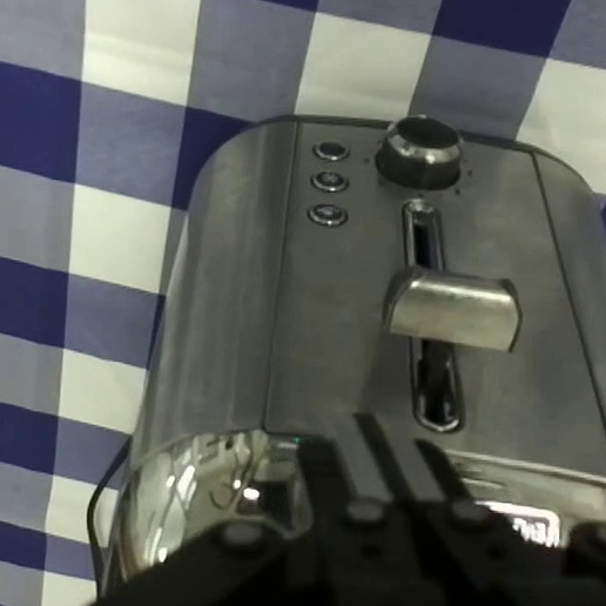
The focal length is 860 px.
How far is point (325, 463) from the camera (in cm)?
15.6
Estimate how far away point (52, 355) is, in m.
0.409
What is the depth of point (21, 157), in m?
0.348
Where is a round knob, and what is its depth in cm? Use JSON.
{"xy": [418, 157], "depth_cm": 26.5}
